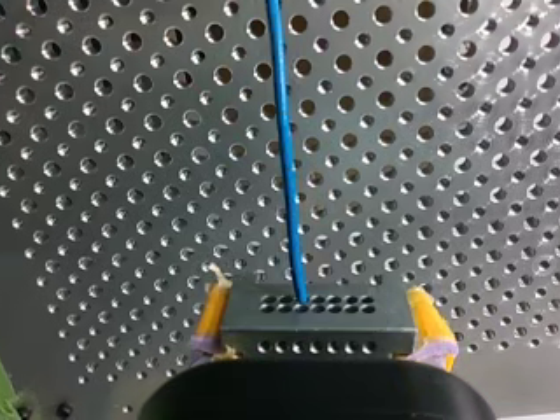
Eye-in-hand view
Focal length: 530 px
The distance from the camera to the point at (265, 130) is 0.278m.
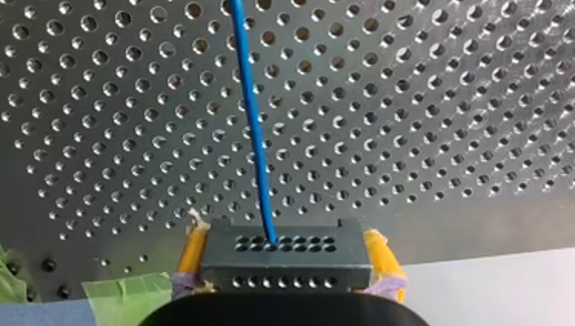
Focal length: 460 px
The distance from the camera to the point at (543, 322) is 0.424m.
